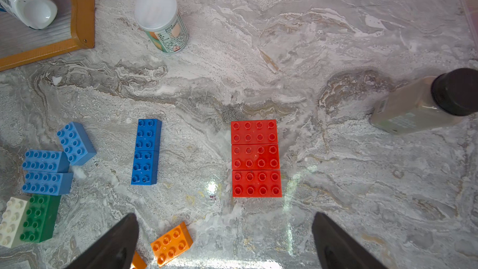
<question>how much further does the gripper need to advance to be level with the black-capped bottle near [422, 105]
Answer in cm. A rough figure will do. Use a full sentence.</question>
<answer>To be level with the black-capped bottle near [422, 105], the gripper must still advance 12 cm.</answer>
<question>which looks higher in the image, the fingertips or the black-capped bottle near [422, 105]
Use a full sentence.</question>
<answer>The black-capped bottle near [422, 105] is higher in the image.</answer>
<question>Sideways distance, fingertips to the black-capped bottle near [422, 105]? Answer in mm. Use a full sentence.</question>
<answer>For the fingers to line up with the black-capped bottle near [422, 105], the hand should shift 211 mm right.</answer>
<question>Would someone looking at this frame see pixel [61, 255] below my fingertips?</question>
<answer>Yes.</answer>
